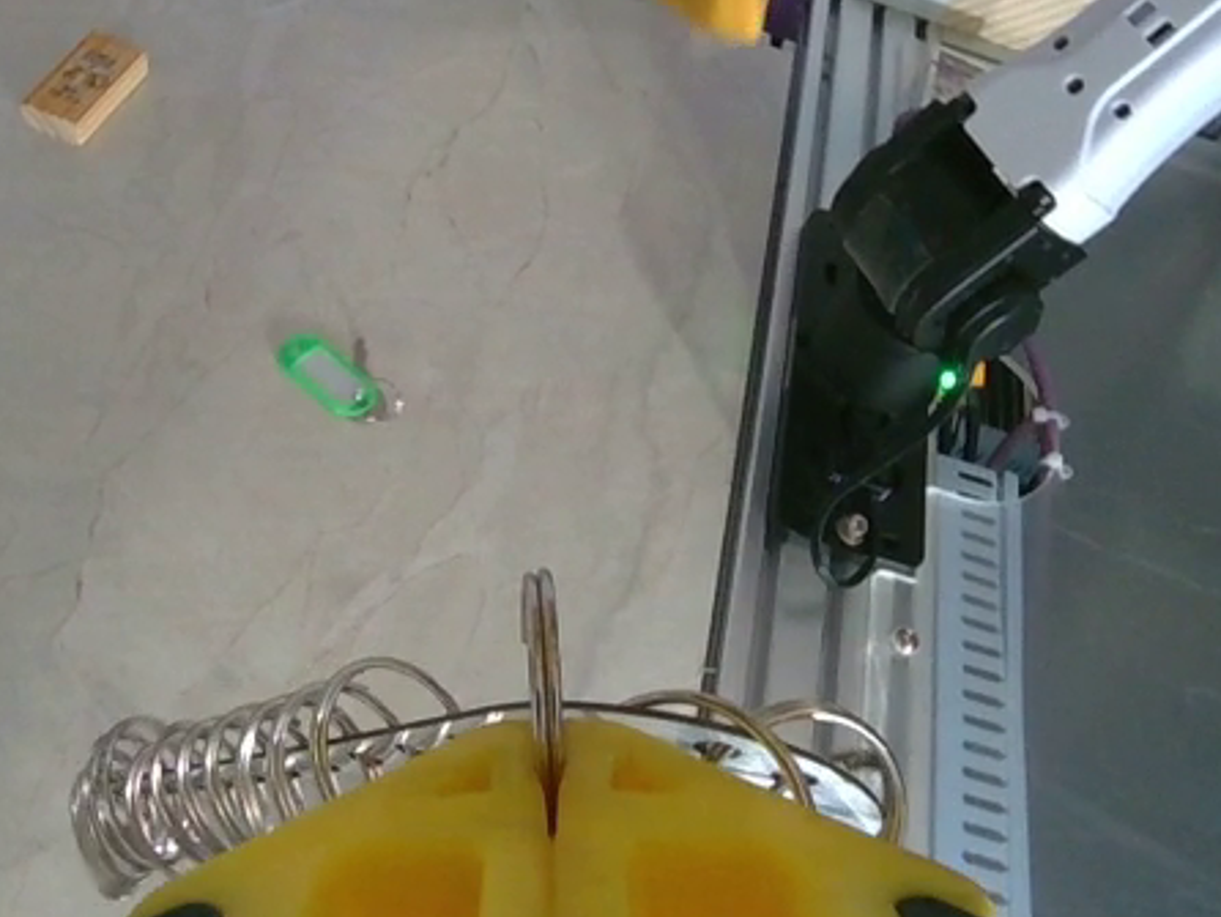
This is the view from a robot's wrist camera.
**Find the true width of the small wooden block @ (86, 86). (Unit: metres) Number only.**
0.036

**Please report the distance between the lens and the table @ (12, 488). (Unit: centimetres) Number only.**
40.7

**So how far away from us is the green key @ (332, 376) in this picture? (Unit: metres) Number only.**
0.462

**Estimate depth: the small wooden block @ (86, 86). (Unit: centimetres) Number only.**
50.7

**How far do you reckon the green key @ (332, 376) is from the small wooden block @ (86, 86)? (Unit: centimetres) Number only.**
19.2

